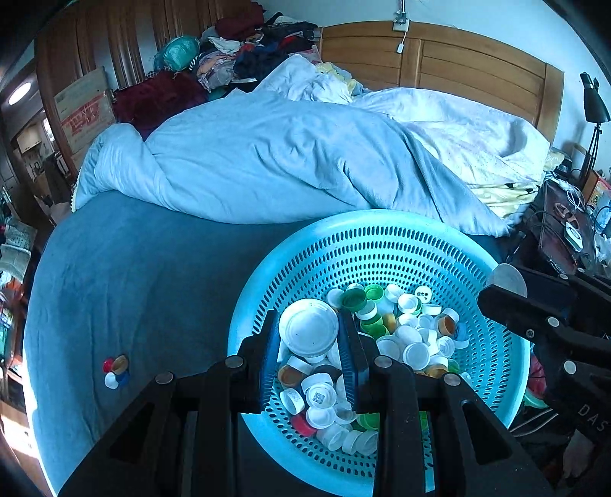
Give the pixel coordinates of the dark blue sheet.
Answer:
(133, 287)

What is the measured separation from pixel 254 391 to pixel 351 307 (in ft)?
0.872

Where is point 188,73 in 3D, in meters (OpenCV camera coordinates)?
(-0.793, -1.255, 1.058)

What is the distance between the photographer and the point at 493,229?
1.202 ft

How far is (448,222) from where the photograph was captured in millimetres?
397

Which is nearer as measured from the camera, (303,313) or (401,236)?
(303,313)

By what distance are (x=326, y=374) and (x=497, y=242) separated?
45.2 centimetres

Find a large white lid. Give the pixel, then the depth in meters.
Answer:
(308,326), 0.112 meters

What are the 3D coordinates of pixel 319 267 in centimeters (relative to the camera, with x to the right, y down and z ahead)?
(1.9, 1.1, 33.7)

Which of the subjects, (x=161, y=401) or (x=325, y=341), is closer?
(x=161, y=401)

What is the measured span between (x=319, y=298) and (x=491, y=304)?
27.3 cm

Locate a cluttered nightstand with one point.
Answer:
(564,229)

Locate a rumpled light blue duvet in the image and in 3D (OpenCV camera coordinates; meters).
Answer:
(286, 161), at (-0.044, -0.227, 0.509)

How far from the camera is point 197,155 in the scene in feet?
1.984

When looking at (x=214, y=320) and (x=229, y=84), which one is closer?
(x=214, y=320)

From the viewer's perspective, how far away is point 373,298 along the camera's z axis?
1.099 ft

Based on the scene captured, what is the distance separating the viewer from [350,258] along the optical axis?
1.150 feet

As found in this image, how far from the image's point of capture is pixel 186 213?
0.533 metres

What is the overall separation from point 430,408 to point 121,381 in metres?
0.447

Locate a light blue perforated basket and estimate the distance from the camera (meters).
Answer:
(382, 244), 0.341 meters

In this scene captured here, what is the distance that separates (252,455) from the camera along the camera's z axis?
215 millimetres

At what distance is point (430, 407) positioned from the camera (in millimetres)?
60
